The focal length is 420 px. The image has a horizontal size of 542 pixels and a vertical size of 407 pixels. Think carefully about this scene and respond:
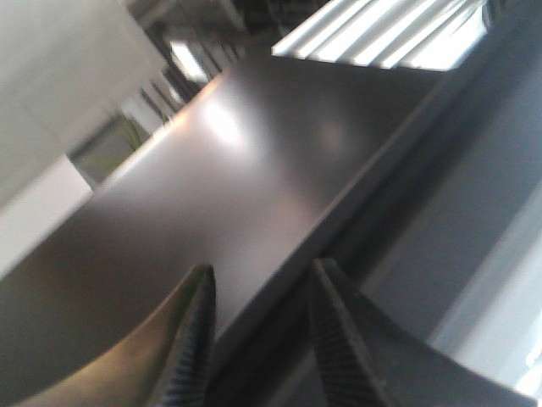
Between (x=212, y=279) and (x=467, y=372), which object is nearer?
(x=467, y=372)

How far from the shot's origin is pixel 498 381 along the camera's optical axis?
345 mm

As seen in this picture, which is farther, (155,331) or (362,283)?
(362,283)

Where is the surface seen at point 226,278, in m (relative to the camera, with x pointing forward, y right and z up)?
(0.233, -0.019, -0.052)

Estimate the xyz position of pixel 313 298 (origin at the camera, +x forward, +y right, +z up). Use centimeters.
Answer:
(11.6, 1.5, -3.2)

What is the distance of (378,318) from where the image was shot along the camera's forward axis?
3.33 inches

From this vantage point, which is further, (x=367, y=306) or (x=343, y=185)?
(x=343, y=185)

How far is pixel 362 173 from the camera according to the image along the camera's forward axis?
24.0cm

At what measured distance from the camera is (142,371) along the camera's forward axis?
0.066 meters

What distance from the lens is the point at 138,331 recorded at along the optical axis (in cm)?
8.2

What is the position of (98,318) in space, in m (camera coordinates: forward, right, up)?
(0.273, -0.104, -0.087)

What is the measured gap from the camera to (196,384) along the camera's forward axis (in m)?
0.095

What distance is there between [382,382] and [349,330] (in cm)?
1.9

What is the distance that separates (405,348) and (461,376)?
0.034 feet

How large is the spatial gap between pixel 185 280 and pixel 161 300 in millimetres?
250

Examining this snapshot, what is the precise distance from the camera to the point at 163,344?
0.247 feet

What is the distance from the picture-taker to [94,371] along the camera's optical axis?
0.221 feet

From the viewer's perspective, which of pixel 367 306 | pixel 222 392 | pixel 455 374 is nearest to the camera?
pixel 455 374

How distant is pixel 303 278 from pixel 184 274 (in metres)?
0.114

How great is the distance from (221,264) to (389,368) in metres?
0.186

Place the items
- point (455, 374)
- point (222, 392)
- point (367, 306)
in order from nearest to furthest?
1. point (455, 374)
2. point (367, 306)
3. point (222, 392)

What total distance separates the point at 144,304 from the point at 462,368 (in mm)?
295

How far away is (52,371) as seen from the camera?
0.942ft
